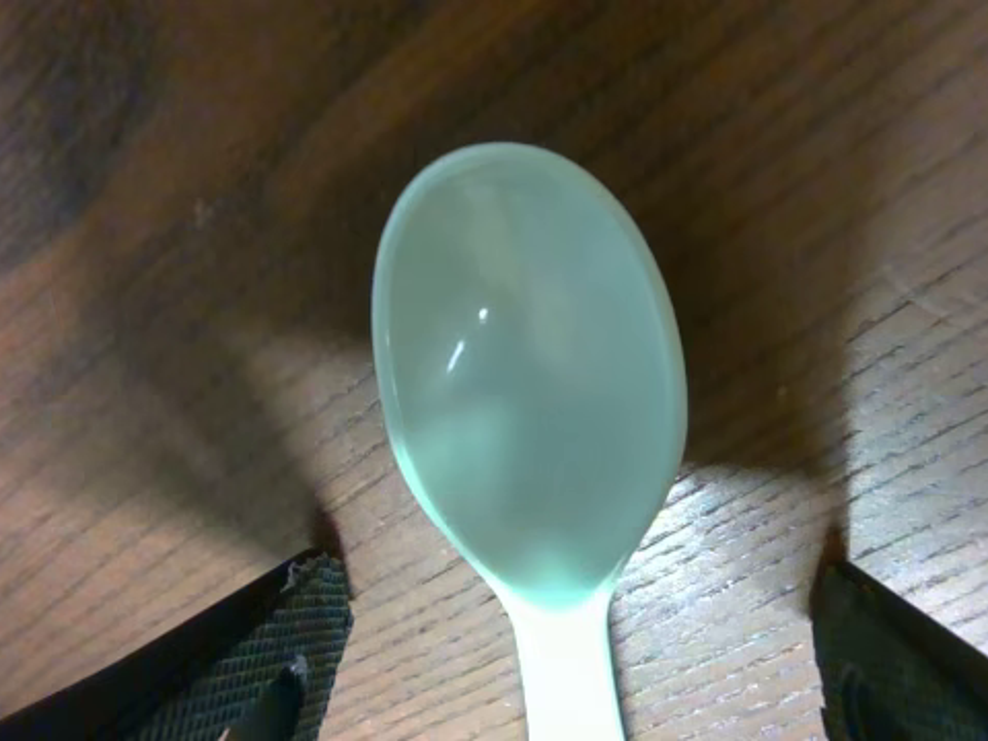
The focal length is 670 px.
Operator: I'm teleoperating. How do I nudge the gripper in its own frame to get to the spoon at (530, 371)? I need it in cm. Roughly is fine. Use signs: + is right and down and forward.
Robot: 0, -4, -1
